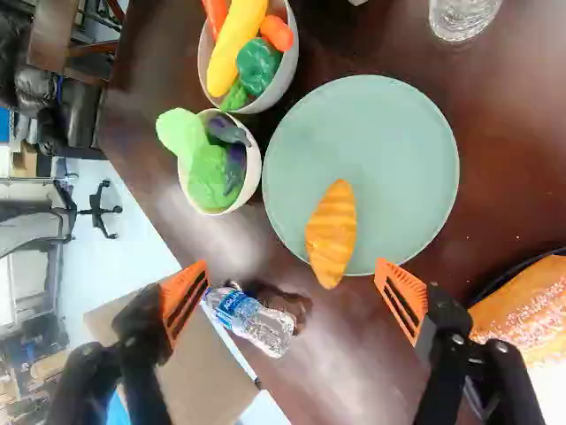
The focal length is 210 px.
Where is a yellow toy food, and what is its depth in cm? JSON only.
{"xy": [246, 13], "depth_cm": 25.8}
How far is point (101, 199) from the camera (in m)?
2.452
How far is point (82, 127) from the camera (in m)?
1.630
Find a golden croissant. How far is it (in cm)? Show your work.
Pixel: (331, 226)
Edges: (330, 185), (330, 288)
Size in the image = 288 - 185 = 103 px
True size ≈ 13.4 cm
Distance from the camera = focal length * true size / size in the image = 210 * 13.4 / 103 = 27.3 cm
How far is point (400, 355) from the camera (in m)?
0.279
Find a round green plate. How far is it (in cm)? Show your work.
Pixel: (370, 132)
Edges: (269, 145), (453, 202)
Size in the image = sqrt((453 - 269)^2 + (202 - 145)^2) = 193 px
True size ≈ 25.1 cm
Distance from the camera = focal length * true size / size in the image = 210 * 25.1 / 193 = 27.3 cm
